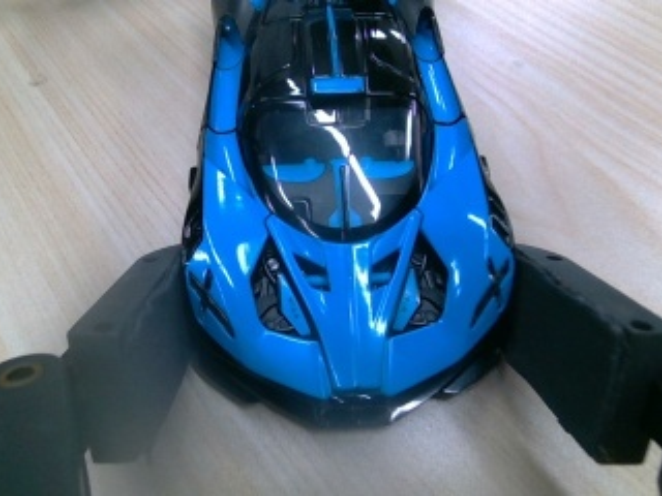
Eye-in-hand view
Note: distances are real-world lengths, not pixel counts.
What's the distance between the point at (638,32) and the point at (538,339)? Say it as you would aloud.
Fifteen centimetres.

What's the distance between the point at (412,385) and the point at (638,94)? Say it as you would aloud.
Thirteen centimetres.

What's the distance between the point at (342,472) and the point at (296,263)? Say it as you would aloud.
Five centimetres.

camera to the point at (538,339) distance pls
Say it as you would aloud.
Eight centimetres.

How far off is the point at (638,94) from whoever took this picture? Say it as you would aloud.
Fifteen centimetres.

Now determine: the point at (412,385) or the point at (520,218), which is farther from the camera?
The point at (520,218).

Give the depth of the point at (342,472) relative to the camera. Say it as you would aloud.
Nine centimetres.

